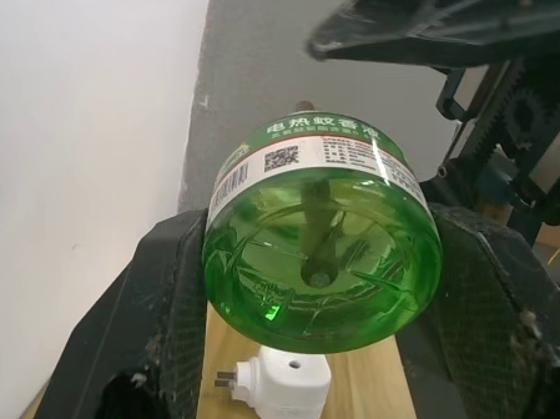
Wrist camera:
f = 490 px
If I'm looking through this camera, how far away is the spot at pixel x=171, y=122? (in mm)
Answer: approx. 575 millimetres
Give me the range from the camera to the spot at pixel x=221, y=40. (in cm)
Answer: approx. 63.7 centimetres
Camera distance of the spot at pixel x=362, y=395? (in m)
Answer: approx. 0.437 metres
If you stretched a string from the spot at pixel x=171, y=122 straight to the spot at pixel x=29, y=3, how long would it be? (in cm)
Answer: approx. 34.4 centimetres
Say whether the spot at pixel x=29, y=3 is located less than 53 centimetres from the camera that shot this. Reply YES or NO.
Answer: YES
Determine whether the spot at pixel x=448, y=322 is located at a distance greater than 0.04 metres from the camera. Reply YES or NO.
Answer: YES
